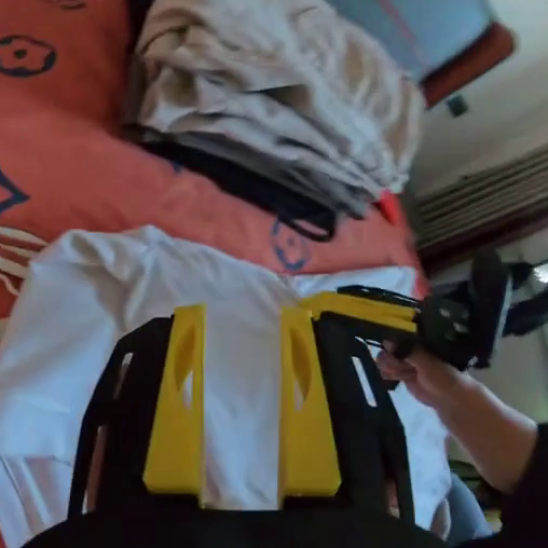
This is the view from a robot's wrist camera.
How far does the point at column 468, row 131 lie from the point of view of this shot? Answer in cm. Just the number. 123.1
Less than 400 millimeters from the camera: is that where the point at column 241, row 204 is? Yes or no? yes
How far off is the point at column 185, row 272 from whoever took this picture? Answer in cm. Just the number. 21.1
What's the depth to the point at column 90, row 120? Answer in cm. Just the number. 20.9
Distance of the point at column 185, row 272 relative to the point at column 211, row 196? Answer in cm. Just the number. 11.1
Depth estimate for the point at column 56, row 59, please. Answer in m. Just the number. 0.201
